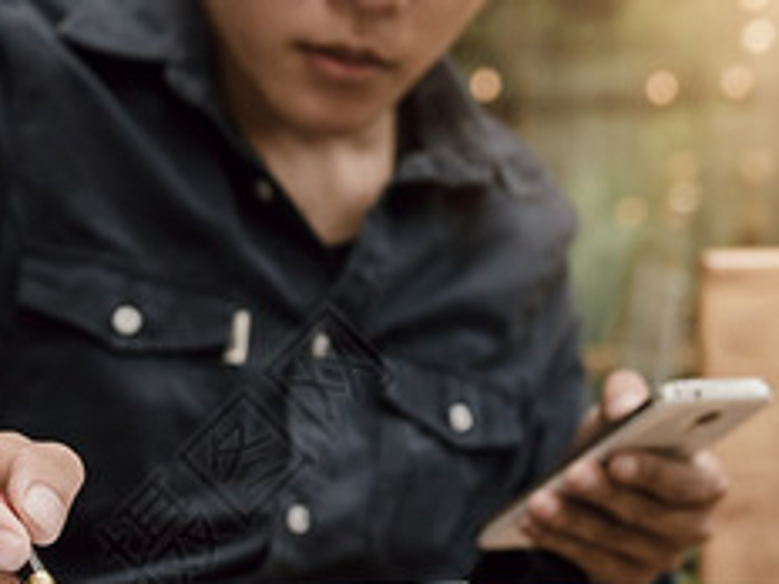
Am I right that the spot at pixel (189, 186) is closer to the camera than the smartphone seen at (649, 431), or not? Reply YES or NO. NO
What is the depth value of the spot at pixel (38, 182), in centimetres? 104.1
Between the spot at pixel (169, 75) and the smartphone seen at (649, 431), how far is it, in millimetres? 319
